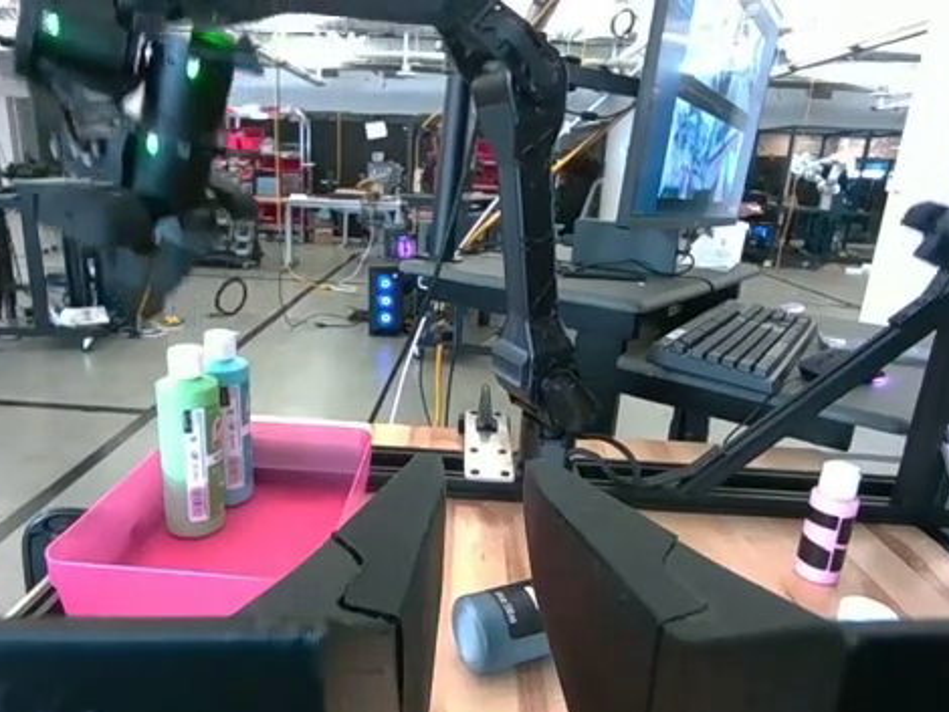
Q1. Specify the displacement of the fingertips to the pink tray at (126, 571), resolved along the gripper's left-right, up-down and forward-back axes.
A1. 19.9 cm to the left, 20.3 cm down and 24.3 cm forward

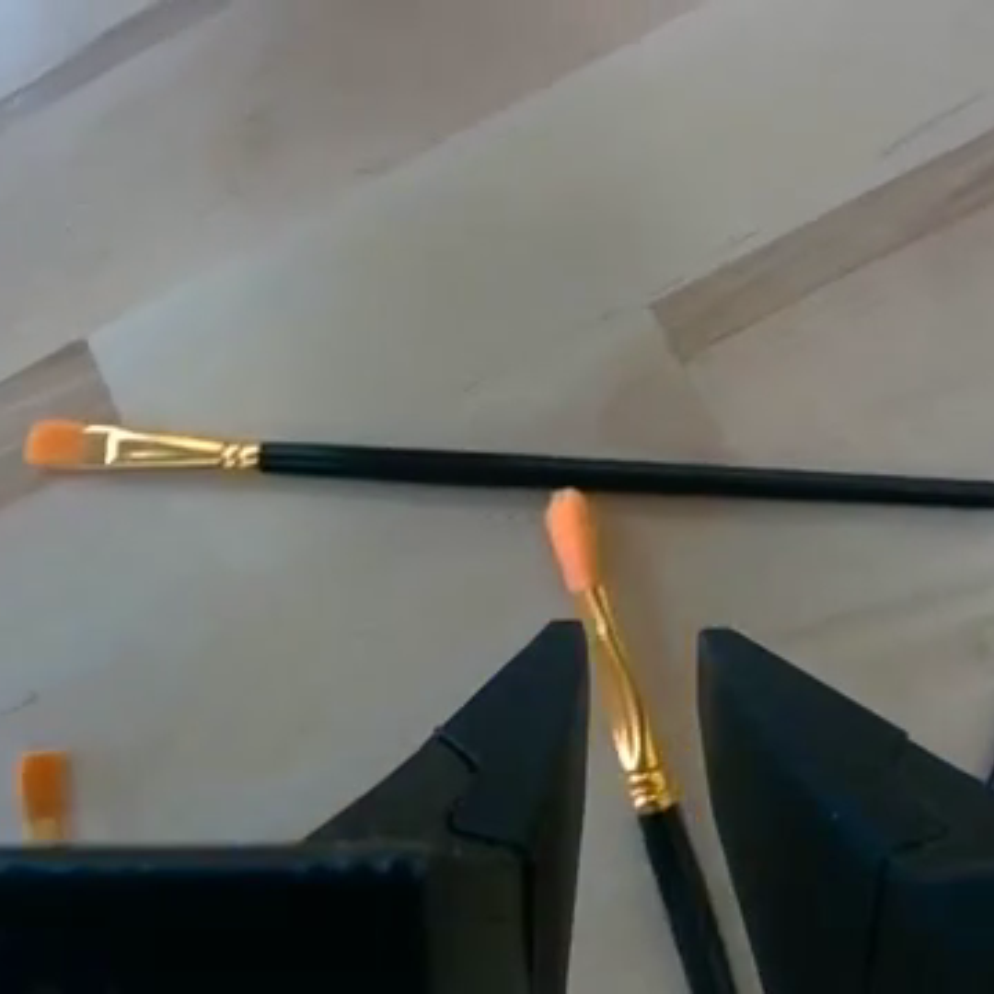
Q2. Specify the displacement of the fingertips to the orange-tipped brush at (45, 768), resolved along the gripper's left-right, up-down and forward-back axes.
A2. 10.4 cm to the left, 4.5 cm down and 3.9 cm forward

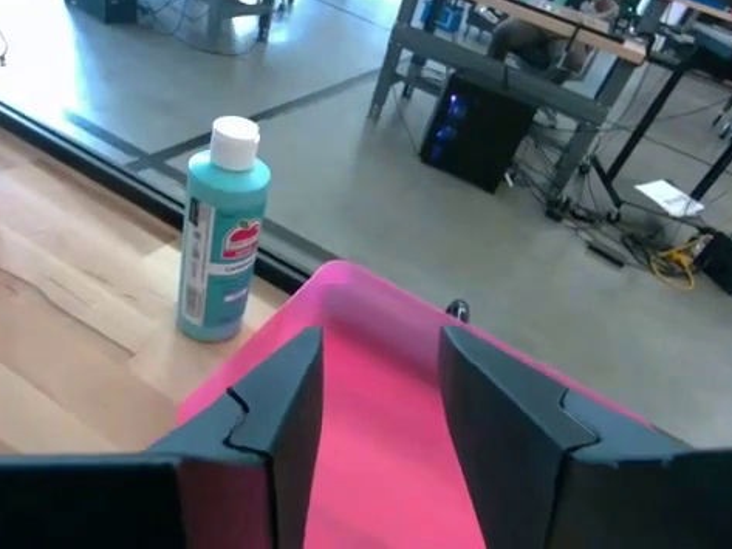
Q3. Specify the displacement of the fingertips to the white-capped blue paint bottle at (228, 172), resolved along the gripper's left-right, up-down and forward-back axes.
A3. 7.9 cm to the left, 0.3 cm up and 20.0 cm forward

